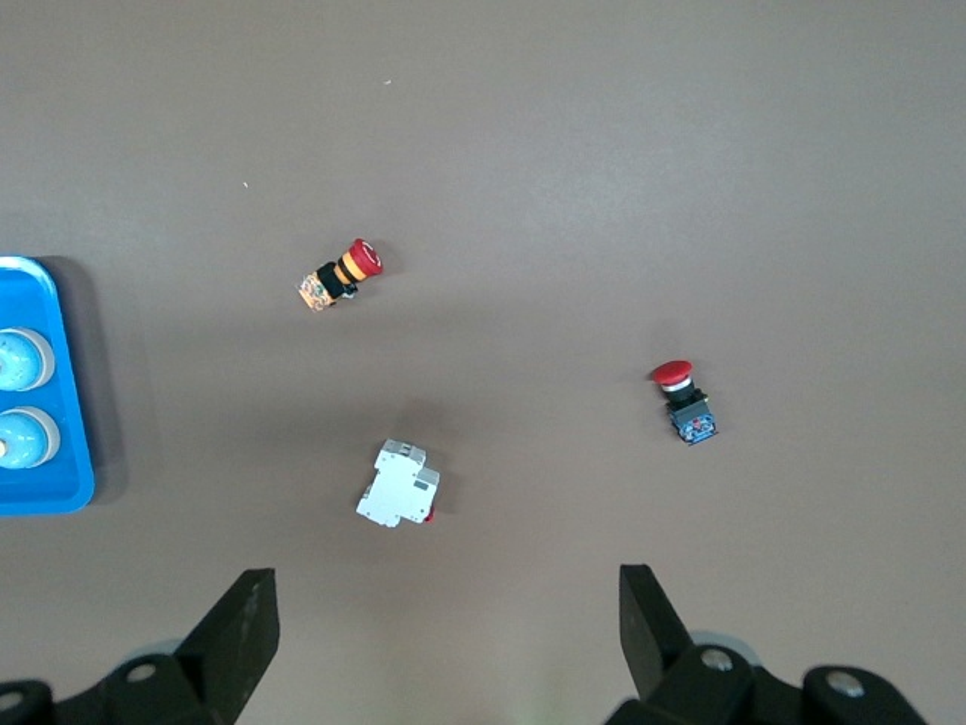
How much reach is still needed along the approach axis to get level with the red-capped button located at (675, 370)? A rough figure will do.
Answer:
~0.39 metres
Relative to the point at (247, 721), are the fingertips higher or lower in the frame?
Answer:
Higher
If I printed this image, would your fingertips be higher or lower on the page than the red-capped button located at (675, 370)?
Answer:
Lower
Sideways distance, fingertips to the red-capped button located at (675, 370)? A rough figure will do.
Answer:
Right: 0.19 metres
